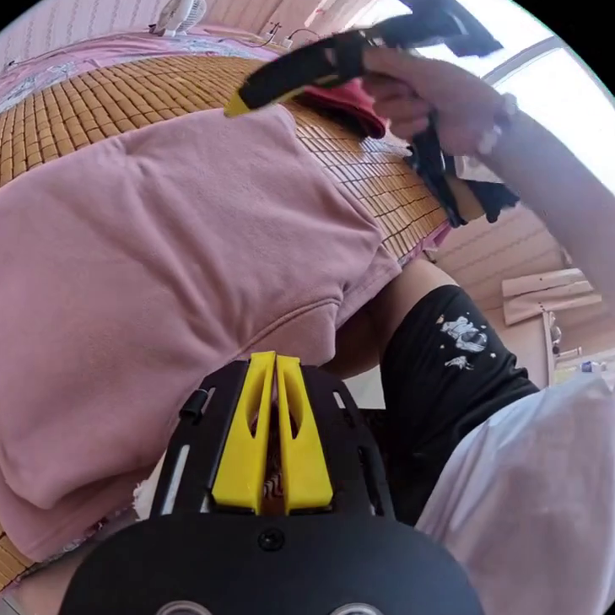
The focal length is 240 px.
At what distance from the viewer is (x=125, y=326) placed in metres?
0.150

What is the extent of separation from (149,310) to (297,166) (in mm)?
275

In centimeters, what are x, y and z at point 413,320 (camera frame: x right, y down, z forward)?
(16.3, 1.6, 34.7)

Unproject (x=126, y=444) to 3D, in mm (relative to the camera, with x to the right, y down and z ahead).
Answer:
(-132, 94, 120)

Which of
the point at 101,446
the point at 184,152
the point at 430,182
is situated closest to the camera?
the point at 101,446

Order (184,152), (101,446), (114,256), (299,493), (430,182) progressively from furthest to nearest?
(430,182) → (184,152) → (114,256) → (101,446) → (299,493)

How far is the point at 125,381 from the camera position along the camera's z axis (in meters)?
0.136

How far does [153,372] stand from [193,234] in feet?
0.428

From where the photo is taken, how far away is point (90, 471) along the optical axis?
0.313 ft

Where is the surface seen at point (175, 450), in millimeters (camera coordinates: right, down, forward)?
(-42, 45, 59)

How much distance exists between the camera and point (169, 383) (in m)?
0.154

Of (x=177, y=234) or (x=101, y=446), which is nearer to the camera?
(x=101, y=446)

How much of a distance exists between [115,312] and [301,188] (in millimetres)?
260

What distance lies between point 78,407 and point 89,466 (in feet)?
0.149

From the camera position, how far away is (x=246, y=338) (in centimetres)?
20.1

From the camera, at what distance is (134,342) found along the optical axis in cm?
15.0

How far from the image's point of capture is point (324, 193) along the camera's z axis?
0.315 metres

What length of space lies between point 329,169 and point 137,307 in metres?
0.387

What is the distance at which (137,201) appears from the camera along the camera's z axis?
18.9 centimetres

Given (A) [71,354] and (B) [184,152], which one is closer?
(A) [71,354]

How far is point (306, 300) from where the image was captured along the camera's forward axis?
243mm

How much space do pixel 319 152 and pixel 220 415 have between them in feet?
1.585
